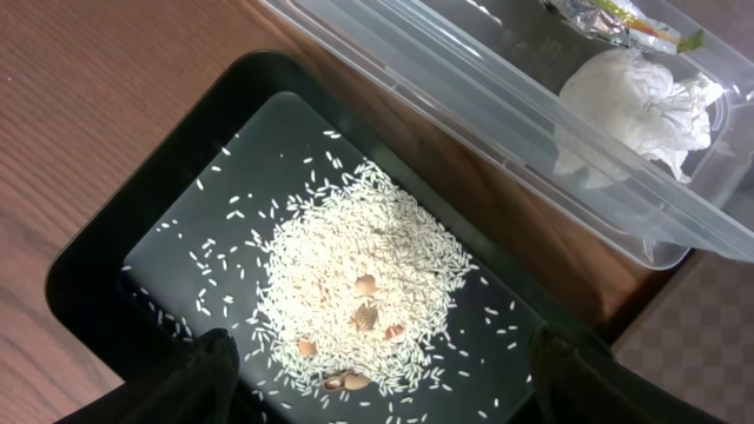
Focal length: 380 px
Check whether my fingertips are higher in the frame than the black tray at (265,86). no
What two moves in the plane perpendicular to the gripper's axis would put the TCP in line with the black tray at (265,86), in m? 0.07 to the left and 0.04 up
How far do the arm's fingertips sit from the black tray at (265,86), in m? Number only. 0.19
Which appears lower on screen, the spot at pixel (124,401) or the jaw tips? the spot at pixel (124,401)
